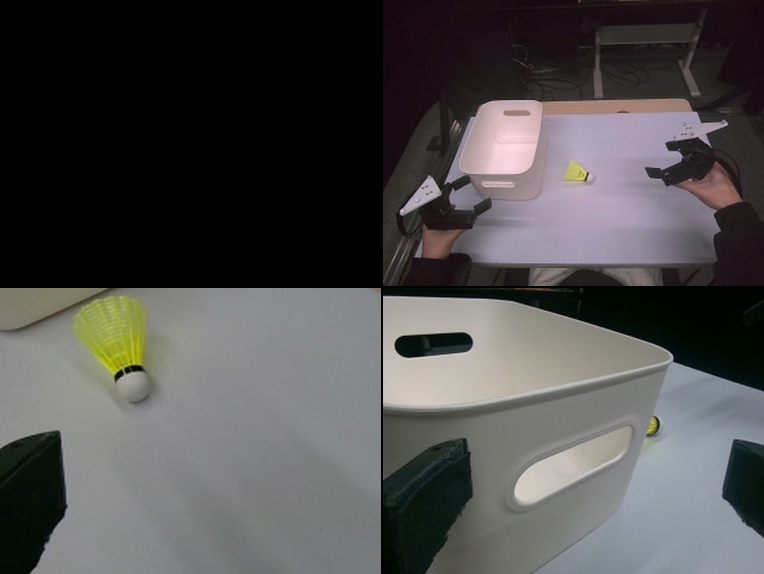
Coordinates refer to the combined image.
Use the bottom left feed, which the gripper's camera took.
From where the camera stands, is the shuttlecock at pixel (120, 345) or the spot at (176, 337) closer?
Pretty sure it's the shuttlecock at pixel (120, 345).

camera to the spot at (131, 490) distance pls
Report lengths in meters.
It's roughly 0.252m from the lens.

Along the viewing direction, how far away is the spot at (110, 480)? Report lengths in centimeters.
Estimated at 25.7cm.

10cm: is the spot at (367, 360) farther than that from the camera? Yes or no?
Yes

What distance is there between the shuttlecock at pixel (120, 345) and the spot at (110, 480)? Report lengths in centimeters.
Best guess: 10.8cm.

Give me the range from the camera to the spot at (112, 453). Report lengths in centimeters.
Estimated at 26.9cm.

